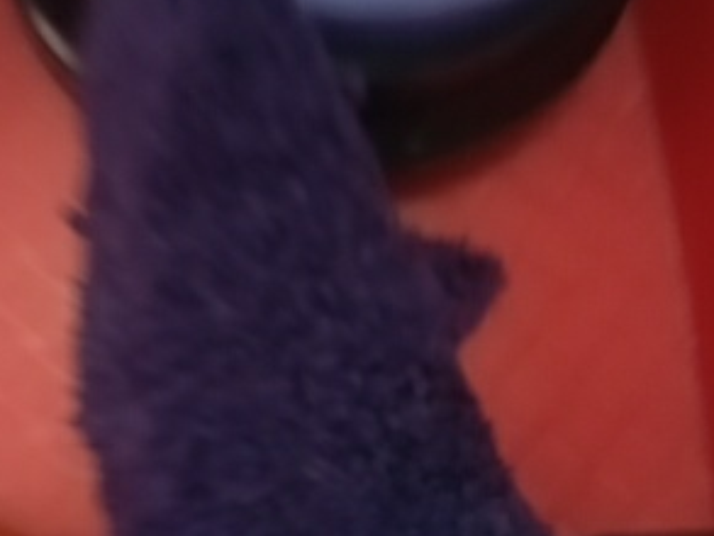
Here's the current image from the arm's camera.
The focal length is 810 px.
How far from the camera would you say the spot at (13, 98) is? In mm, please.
105 mm
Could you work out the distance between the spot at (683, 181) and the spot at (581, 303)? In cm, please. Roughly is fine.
2 cm
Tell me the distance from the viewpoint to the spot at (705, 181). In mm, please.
113 mm
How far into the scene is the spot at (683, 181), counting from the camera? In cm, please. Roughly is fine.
12 cm
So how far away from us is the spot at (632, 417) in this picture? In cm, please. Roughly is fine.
11 cm
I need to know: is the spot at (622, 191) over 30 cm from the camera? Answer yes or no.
No
